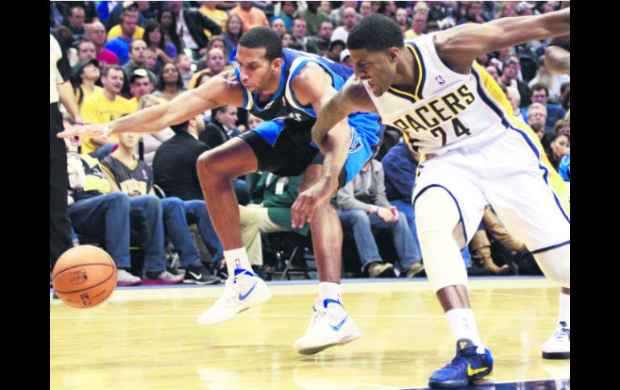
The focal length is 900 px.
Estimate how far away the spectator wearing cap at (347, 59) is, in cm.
1175.8
